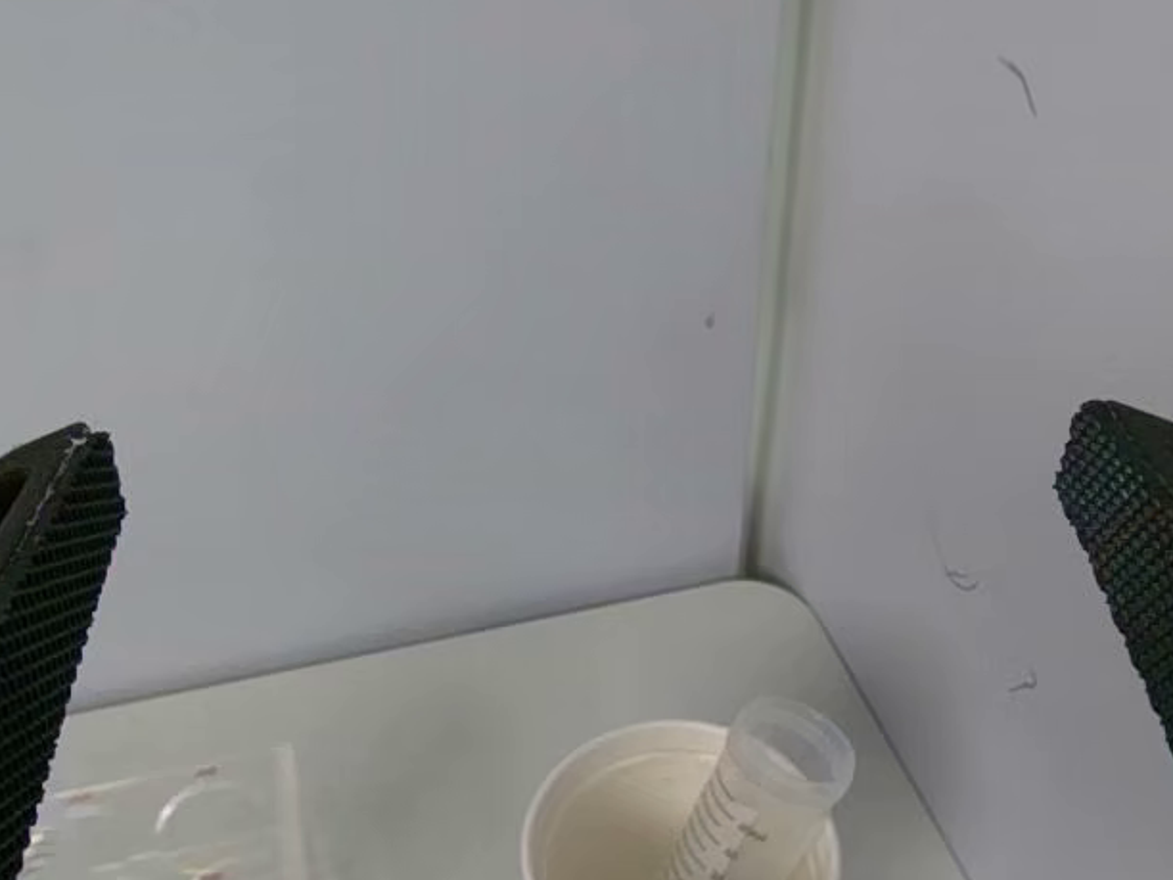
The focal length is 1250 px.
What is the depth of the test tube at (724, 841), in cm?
29.7
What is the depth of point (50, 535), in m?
0.108
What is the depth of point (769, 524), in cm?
49.2
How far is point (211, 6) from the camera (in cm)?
32.4
